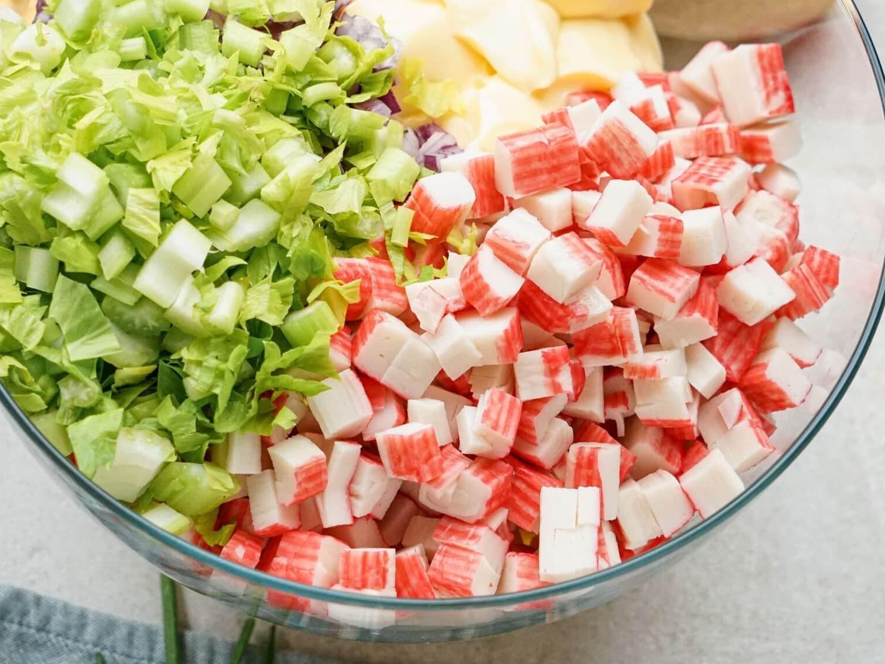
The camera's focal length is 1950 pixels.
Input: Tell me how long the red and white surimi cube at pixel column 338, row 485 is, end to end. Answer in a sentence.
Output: That's around 19 millimetres.
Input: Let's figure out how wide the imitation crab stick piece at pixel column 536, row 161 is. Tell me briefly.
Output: 15 millimetres wide.
